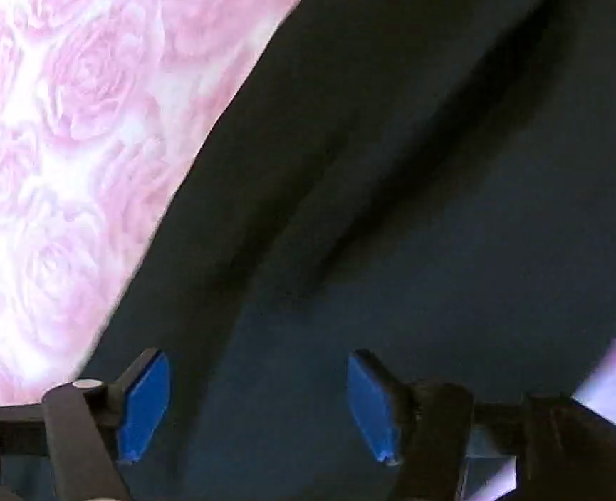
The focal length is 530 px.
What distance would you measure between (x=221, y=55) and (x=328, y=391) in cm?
19.1

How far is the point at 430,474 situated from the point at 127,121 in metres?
0.31

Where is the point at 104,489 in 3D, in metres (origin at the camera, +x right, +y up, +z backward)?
(-0.027, -0.033, -0.065)

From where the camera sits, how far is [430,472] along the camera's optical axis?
73 mm

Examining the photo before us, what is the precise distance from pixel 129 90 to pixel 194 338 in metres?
0.17

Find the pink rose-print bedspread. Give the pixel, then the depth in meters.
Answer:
[98,63], 0.351 meters

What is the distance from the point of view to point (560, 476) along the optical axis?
0.219 feet

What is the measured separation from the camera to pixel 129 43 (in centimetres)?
33.4

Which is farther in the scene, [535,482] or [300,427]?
[300,427]

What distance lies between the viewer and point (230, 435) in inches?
10.39

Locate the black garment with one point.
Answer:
(481, 99)

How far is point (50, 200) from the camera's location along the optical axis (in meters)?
0.36

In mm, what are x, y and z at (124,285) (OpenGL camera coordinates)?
(-109, -21, -308)

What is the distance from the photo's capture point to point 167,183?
300mm

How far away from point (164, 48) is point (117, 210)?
0.352ft

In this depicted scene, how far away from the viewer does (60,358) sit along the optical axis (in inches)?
13.67

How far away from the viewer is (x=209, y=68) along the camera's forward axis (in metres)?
0.29
